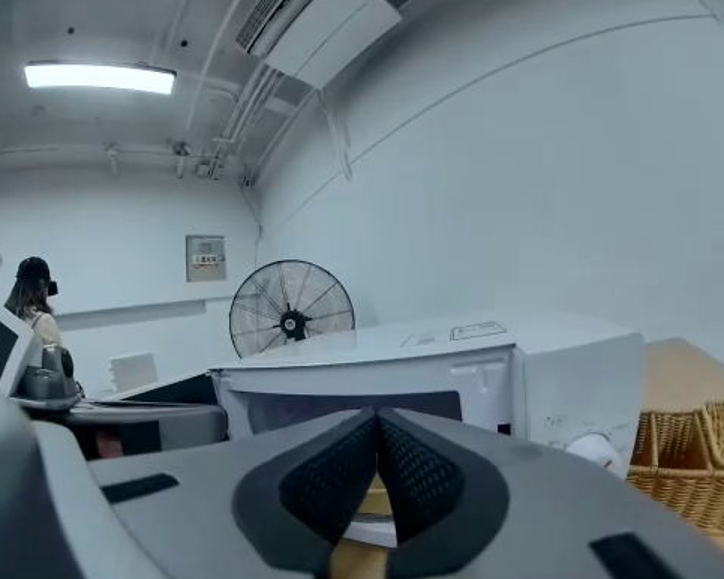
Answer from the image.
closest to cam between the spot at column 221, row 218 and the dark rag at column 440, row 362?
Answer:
Not in frame.
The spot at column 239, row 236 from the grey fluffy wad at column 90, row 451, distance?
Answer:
Grey fluffy wad not visible.
